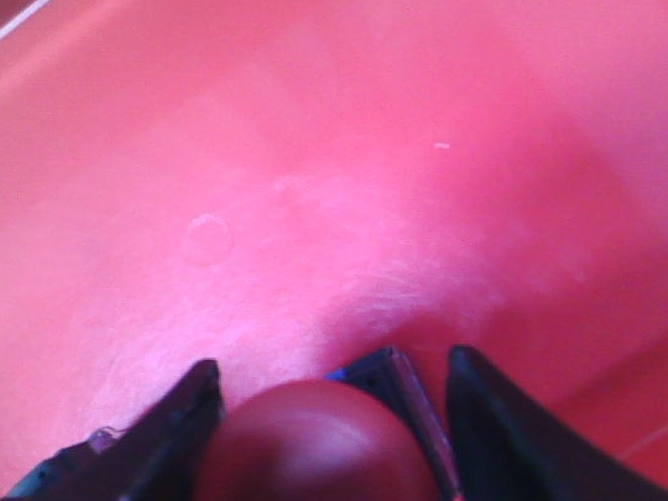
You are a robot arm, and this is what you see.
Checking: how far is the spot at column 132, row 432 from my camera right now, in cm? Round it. roughly 9 cm
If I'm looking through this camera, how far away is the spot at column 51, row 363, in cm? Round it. roughly 19 cm
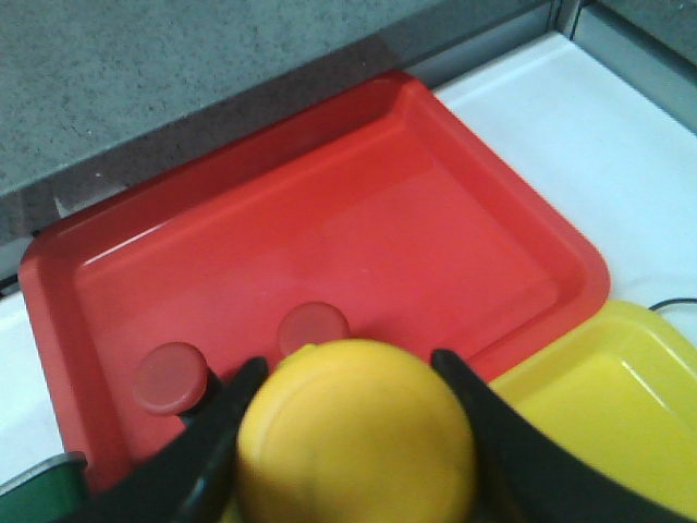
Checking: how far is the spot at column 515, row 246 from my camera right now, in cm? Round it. roughly 37 cm
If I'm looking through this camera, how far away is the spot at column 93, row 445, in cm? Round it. roughly 31 cm
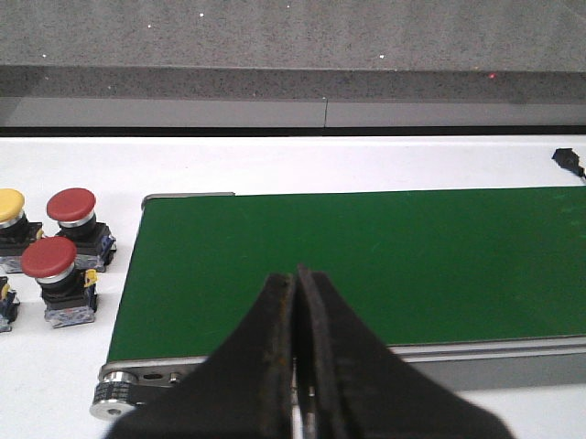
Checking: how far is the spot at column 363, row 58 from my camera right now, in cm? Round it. roughly 53 cm
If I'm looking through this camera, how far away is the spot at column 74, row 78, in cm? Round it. roughly 51 cm
